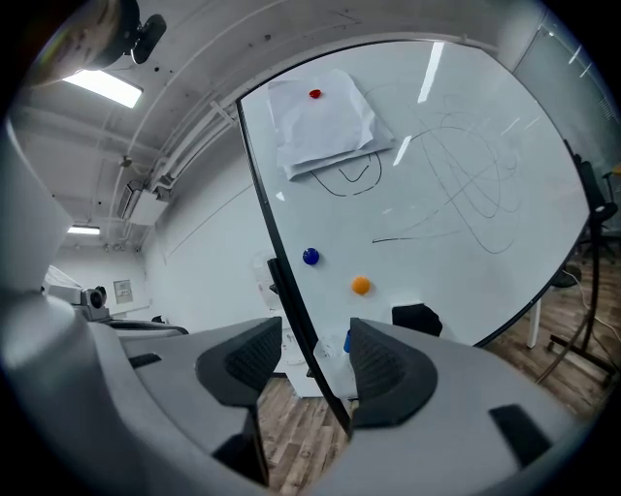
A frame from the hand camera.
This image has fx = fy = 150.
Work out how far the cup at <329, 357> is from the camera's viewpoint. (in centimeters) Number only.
24.1

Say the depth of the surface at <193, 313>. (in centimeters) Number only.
178.0

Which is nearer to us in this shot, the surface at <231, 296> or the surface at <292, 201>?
surface at <292, 201>

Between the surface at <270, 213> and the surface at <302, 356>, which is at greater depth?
surface at <302, 356>

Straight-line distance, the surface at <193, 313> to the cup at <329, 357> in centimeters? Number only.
255.2

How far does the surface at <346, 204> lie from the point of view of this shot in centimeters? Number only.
24.4

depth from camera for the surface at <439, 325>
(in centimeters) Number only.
15.9

